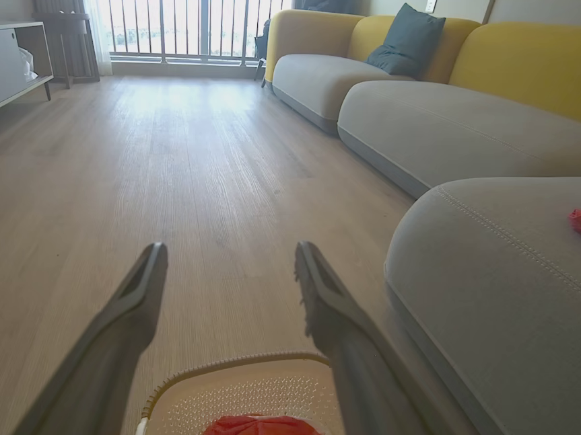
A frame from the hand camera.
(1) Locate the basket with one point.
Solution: column 243, row 377
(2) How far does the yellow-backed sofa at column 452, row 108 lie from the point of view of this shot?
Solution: roughly 1.2m
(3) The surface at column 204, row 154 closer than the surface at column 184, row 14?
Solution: yep
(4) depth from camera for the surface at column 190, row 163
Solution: roughly 1.4m
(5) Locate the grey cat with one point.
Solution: no grey cat visible
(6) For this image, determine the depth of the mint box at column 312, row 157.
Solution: no mint box visible
